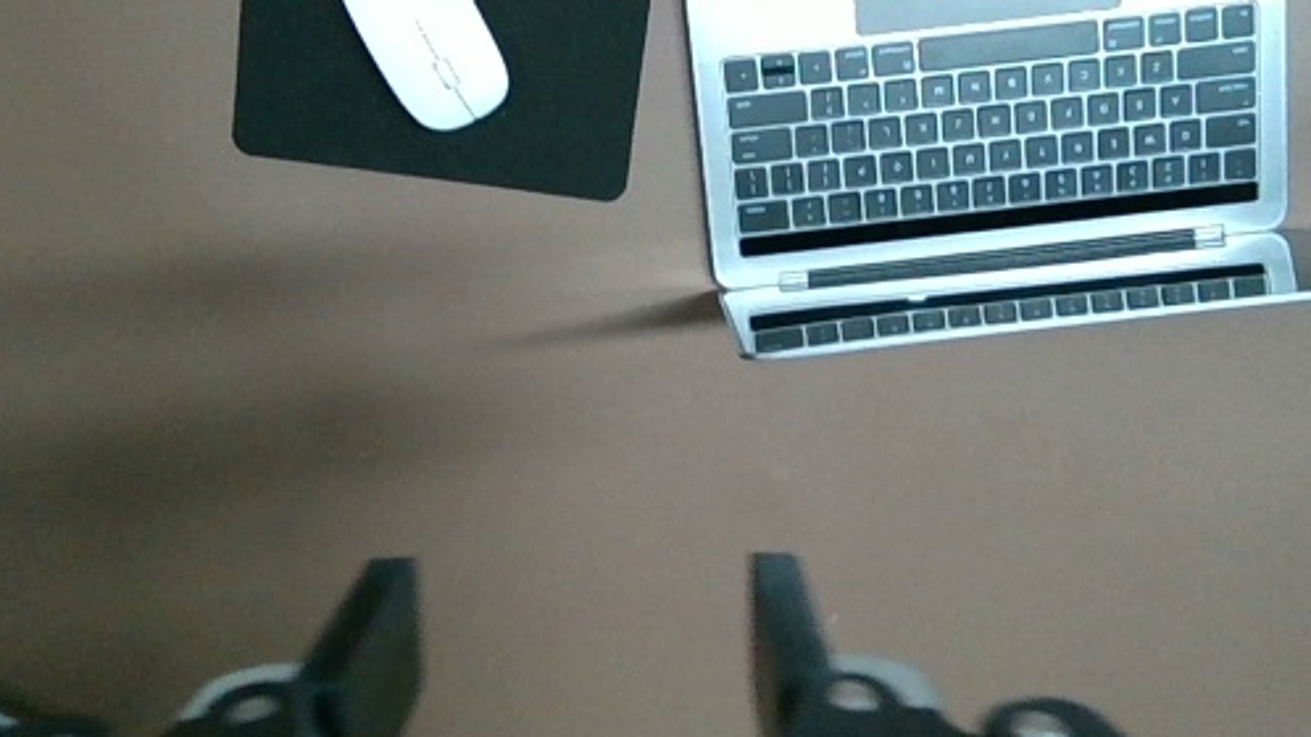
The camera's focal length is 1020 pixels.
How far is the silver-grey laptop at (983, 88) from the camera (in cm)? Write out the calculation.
True size ≈ 30.1 cm
Edges: (698, 119), (1282, 56)
Size in pixels = √((1282 - 698)² + (119 - 56)²) = 587 px
Distance from the camera = focal length · true size / size in pixels = 1020 · 30.1 / 587 = 52.3 cm
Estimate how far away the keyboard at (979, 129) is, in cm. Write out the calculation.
True size ≈ 27.5 cm
Edges: (727, 157), (1256, 99)
Size in pixels = √((1256 - 727)² + (157 - 99)²) = 532 px
Distance from the camera = focal length · true size / size in pixels = 1020 · 27.5 / 532 = 52.7 cm
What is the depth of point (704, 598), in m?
0.574
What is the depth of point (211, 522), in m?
0.565
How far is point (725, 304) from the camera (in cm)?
53.5
